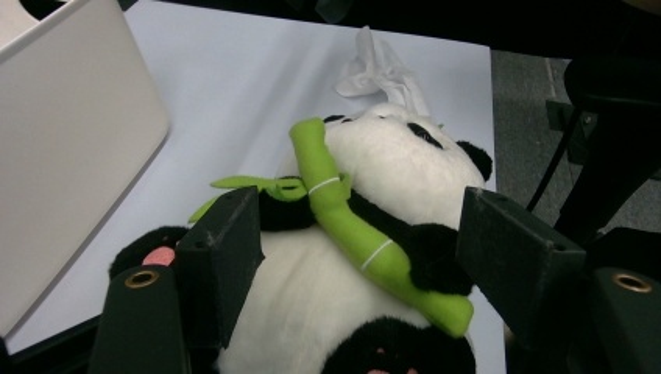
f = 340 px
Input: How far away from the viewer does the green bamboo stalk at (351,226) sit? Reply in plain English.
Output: In this image, the depth of the green bamboo stalk at (351,226) is roughly 15.0 cm.
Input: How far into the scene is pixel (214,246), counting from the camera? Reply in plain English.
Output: The distance from the camera to pixel (214,246) comes out to 7.1 cm.
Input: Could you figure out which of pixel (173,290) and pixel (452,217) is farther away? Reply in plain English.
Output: Between pixel (173,290) and pixel (452,217), the greater distance from the camera belongs to pixel (452,217).
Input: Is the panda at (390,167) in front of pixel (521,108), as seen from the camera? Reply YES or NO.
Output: YES
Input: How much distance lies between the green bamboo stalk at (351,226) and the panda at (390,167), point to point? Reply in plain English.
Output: In the real scene, the green bamboo stalk at (351,226) and the panda at (390,167) are separated by 4.4 cm, point to point.
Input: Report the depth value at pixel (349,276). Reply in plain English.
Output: Pixel (349,276) is at a depth of 14.6 cm.
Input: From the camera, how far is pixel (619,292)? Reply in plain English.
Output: The distance between the lens and pixel (619,292) is 6.0 cm.
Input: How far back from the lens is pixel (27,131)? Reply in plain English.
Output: Measured from the camera, pixel (27,131) is 20.0 cm away.
